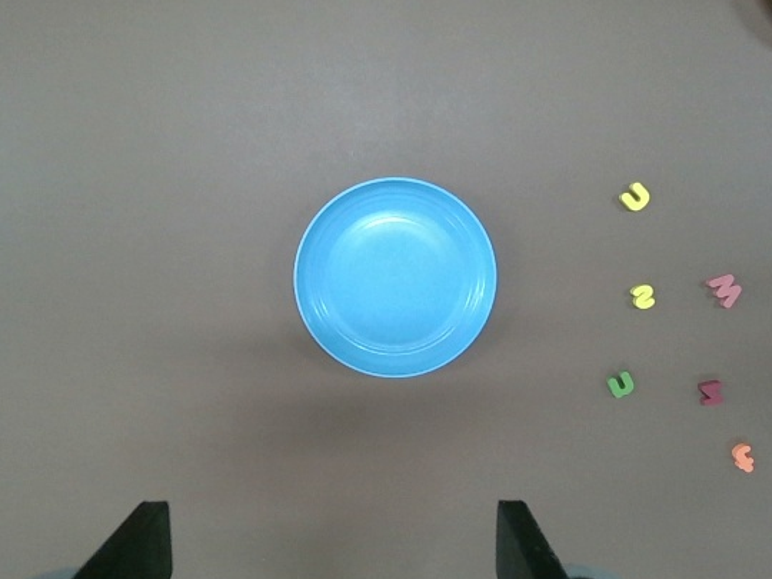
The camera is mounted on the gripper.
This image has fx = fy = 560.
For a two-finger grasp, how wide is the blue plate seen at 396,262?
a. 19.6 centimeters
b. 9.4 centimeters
a. 19.6 centimeters
